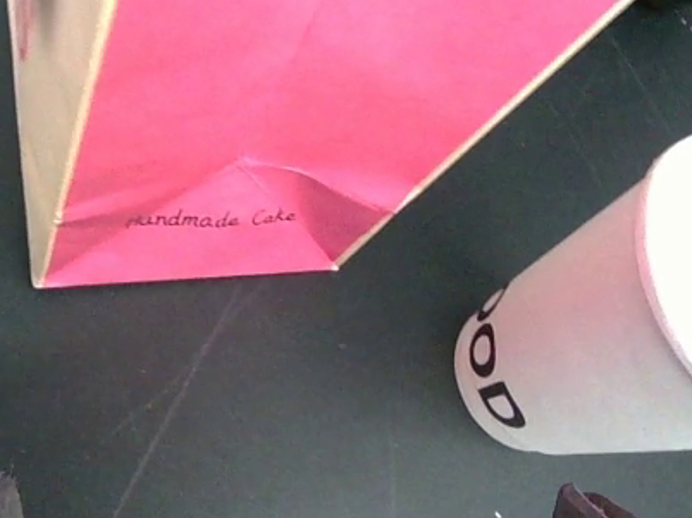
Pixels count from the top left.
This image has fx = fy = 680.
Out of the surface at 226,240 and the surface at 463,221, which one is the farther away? the surface at 463,221
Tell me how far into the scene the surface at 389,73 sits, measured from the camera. 166 millimetres
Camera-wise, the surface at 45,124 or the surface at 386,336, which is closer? the surface at 45,124
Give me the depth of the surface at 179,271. 228 millimetres
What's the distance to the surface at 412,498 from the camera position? 237 millimetres
